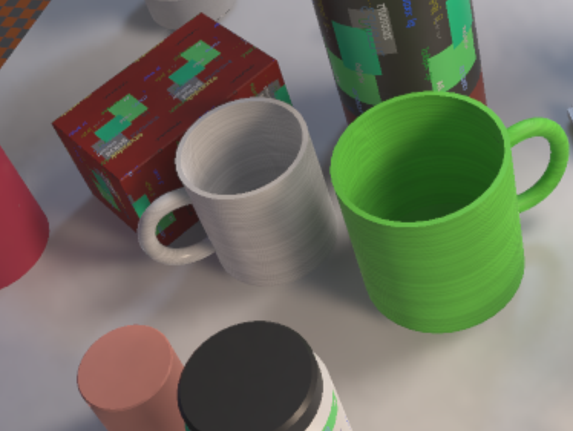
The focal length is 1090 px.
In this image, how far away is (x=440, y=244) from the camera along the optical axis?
528 mm

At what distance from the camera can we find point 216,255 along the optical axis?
0.662m

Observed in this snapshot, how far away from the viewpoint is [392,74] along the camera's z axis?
1.985 ft

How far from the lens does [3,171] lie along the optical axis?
65.7cm

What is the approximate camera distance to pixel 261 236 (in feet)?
1.973

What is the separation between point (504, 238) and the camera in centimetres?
55.2

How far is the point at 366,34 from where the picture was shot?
0.586 meters

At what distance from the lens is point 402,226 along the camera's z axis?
520 millimetres
